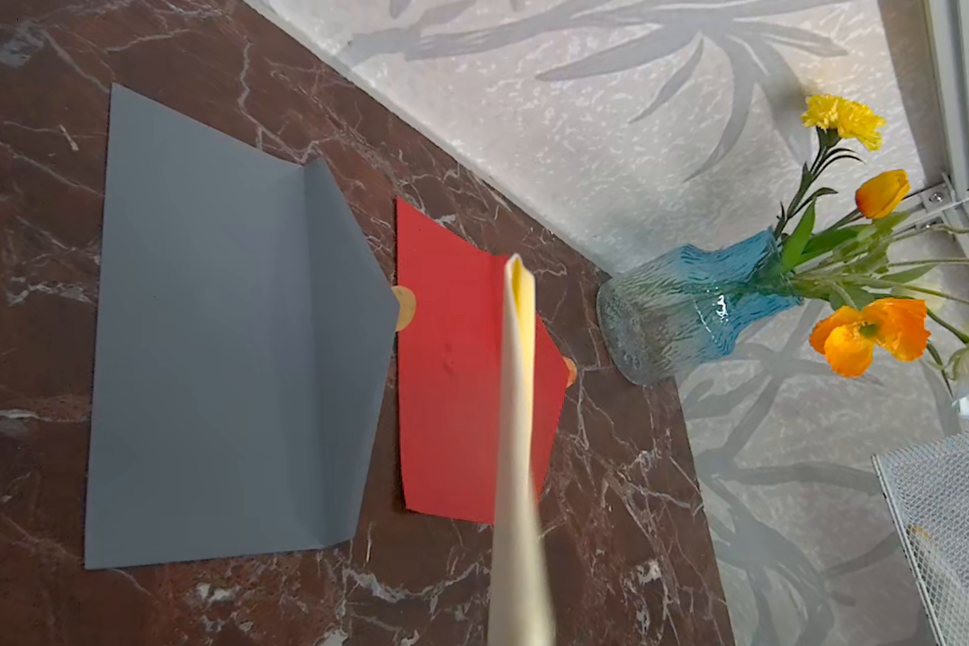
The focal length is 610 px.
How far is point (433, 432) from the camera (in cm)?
41.1
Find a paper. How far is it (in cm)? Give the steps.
Location: (246, 294)
Edge pixels: (232, 555), (257, 150)
Apparent size = √((257 − 232)² + (555 − 150)²) = 406 px
Real size ≈ 21.9 cm
Depth = focal length × real size / apparent size = 610 × 21.9 / 406 = 32.9 cm
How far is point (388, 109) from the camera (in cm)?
49.3
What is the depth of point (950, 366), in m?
0.518
